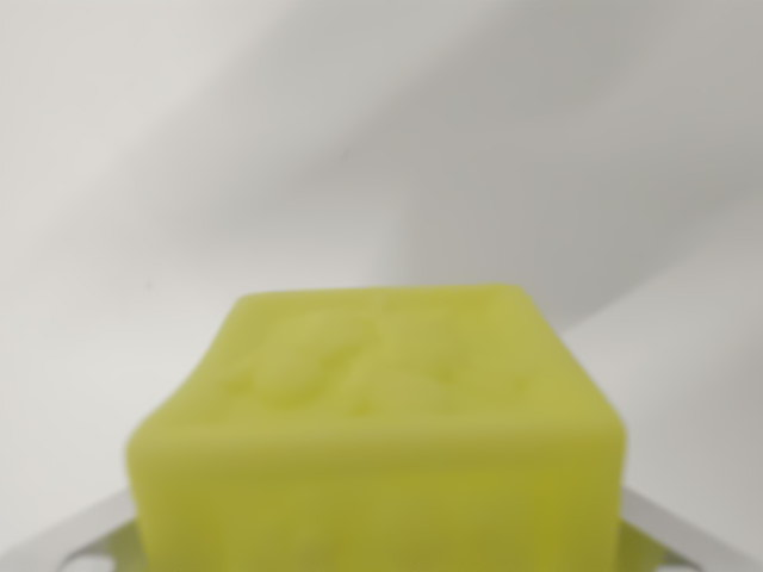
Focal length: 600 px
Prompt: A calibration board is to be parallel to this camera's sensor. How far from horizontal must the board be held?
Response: 17°.

